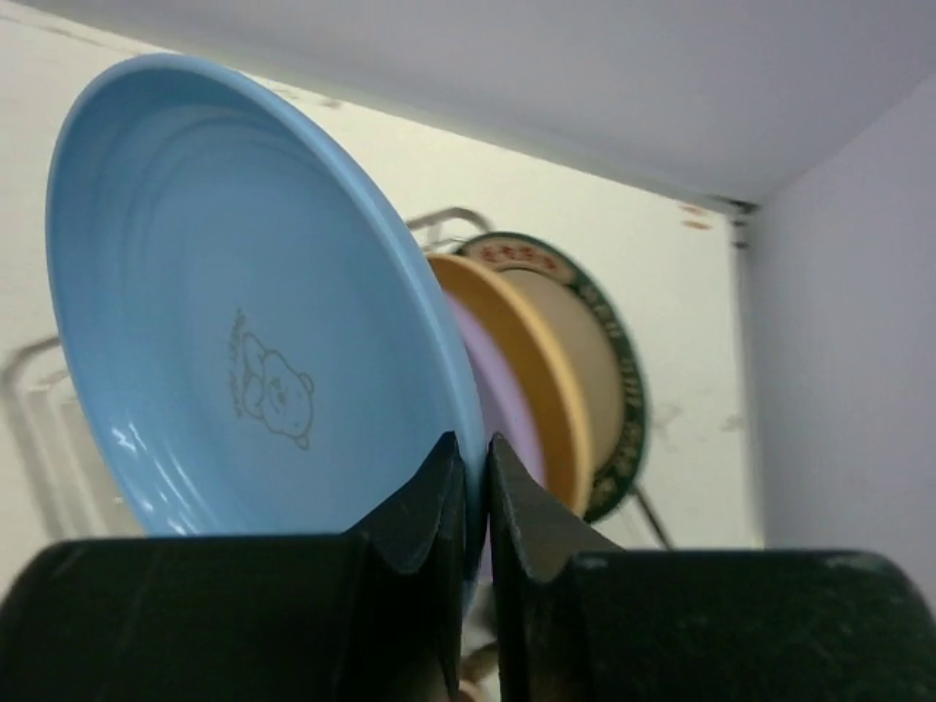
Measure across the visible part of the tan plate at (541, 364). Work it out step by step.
Physical size ≈ 13.3 cm
Edges: (473, 262), (590, 483)
Size in the image = sqrt((590 - 473)^2 + (483 - 262)^2) = 250 px
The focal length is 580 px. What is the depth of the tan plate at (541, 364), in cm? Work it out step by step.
Distance = focal length * physical size / size in the image = 580 * 13.3 / 250 = 30.9 cm
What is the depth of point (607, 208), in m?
0.60
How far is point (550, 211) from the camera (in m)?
0.57
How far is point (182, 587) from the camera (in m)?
0.03
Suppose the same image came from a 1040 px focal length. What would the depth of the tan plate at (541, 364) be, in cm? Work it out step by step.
Distance = focal length * physical size / size in the image = 1040 * 13.3 / 250 = 55.3 cm
